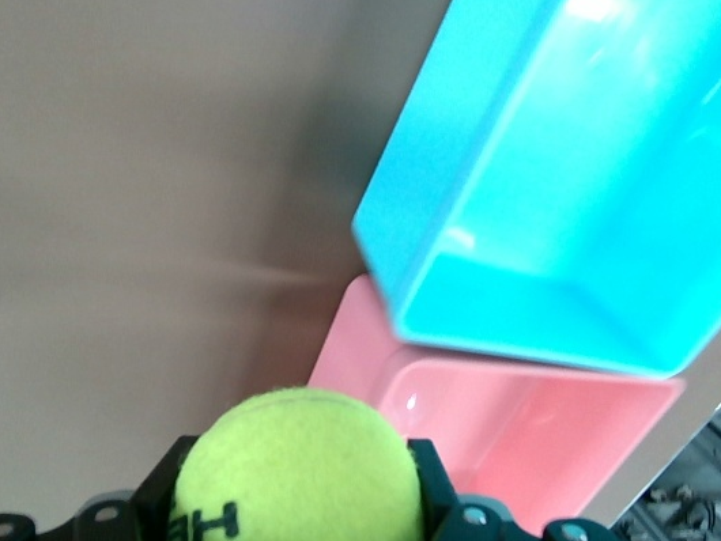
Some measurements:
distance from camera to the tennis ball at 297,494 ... 11.4 cm
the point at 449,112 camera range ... 24.9 cm
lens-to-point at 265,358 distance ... 35.3 cm
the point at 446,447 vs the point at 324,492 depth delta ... 37.4 cm
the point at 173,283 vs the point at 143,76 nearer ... the point at 143,76
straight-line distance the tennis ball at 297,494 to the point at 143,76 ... 20.1 cm
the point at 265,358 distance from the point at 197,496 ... 23.7 cm
